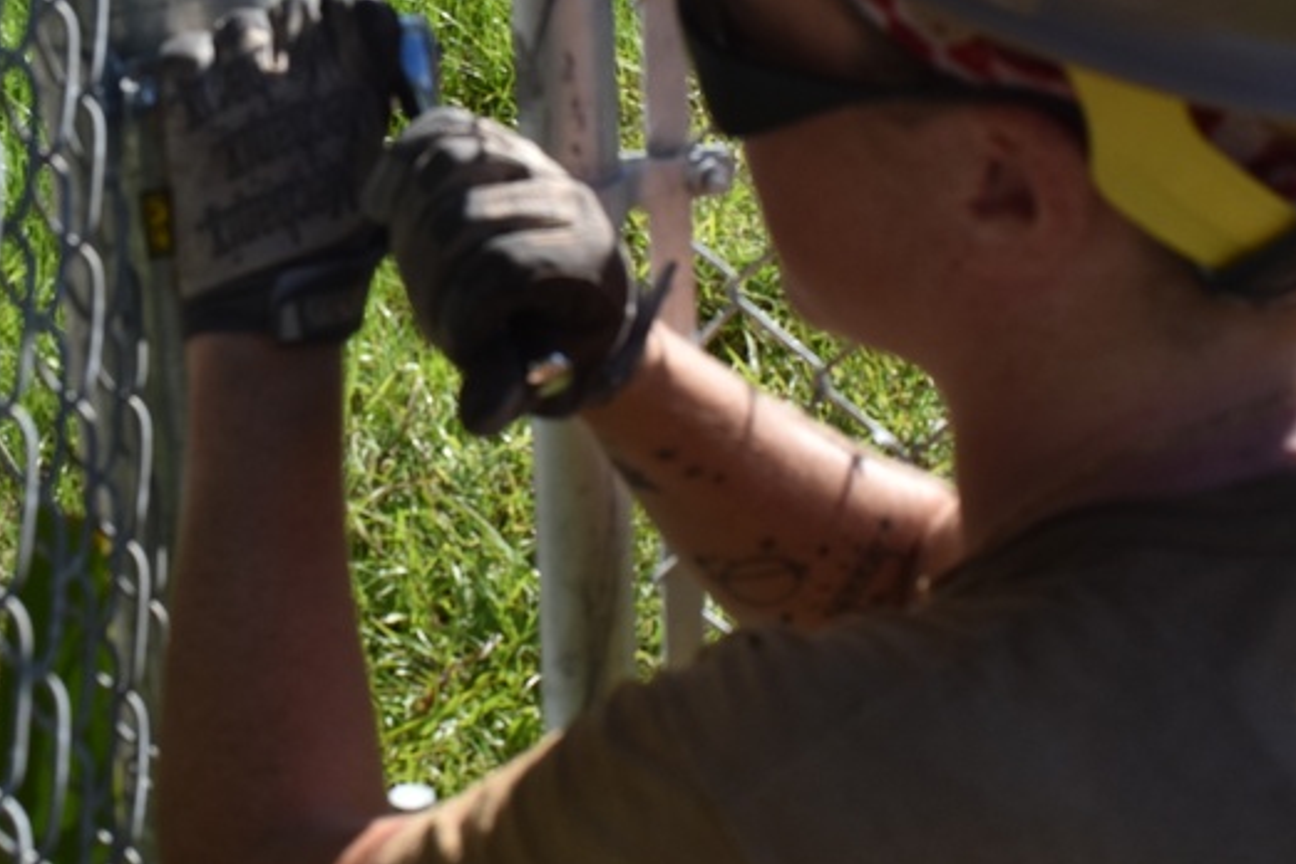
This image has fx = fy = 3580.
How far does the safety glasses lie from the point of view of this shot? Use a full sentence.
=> By my estimate, the safety glasses are 105.9cm from the camera.
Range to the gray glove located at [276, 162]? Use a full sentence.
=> Seen from the camera, the gray glove located at [276, 162] lies at a depth of 112.2cm.
